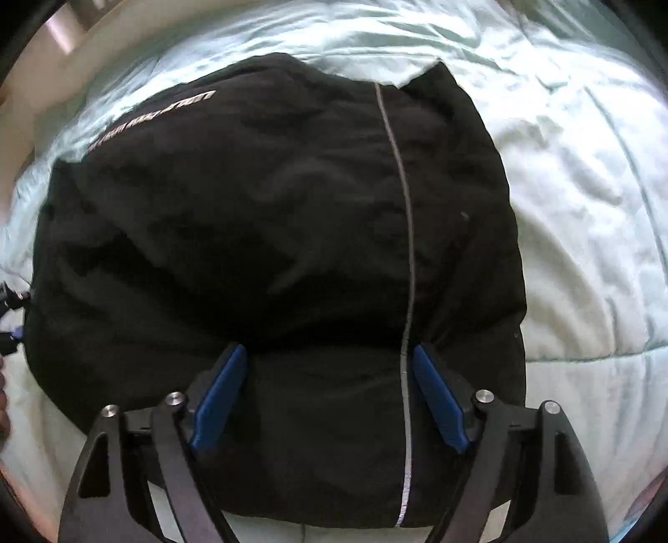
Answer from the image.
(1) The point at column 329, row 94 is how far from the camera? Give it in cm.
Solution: Depth: 14.1 cm.
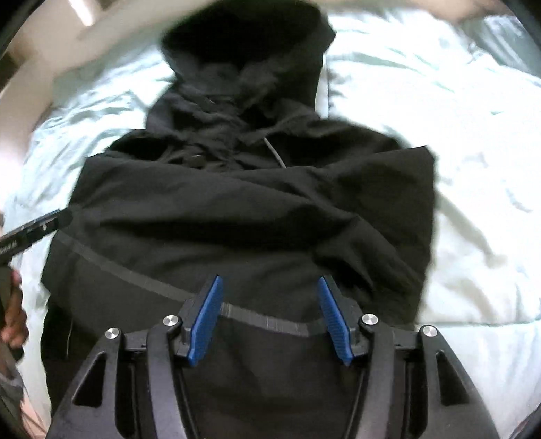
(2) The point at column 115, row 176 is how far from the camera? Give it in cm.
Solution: Depth: 15.5 cm.
